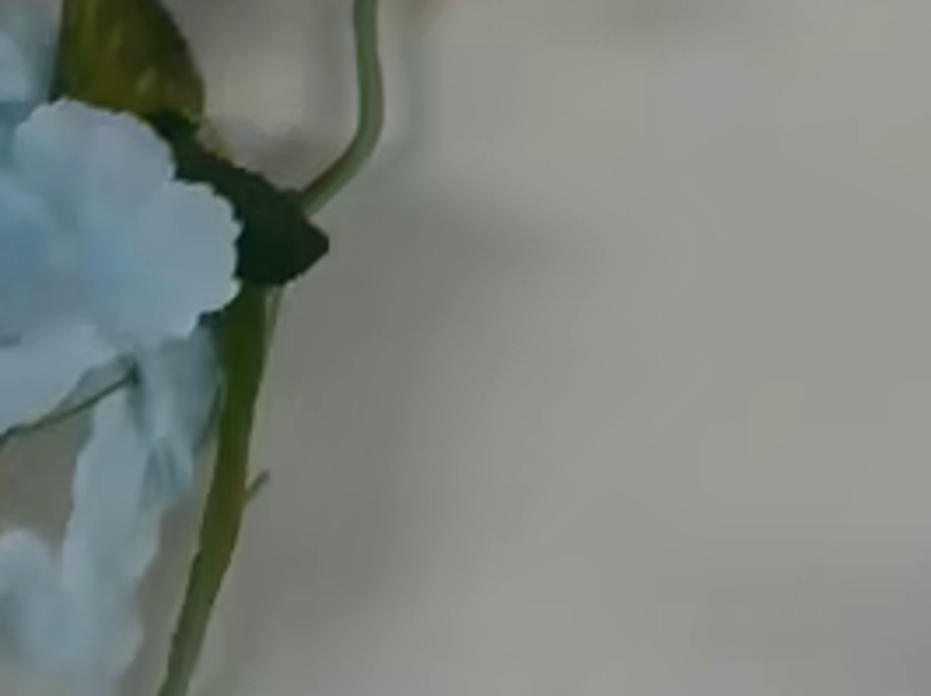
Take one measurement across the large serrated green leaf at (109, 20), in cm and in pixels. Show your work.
Physical span ≈ 2.1 cm
Edge pixels: (60, 15), (178, 29)
Span in pixels = sqrt((178 - 60)^2 + (29 - 15)^2) = 119 px
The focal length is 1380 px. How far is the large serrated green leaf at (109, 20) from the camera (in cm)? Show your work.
Depth = focal length * physical span / span in pixels = 1380 * 2.1 / 119 = 24.4 cm
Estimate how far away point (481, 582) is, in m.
0.286
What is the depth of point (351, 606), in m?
0.291
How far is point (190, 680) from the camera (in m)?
0.301
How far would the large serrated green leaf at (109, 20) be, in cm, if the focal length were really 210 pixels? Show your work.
Depth = focal length * physical span / span in pixels = 210 * 2.1 / 119 = 3.7 cm
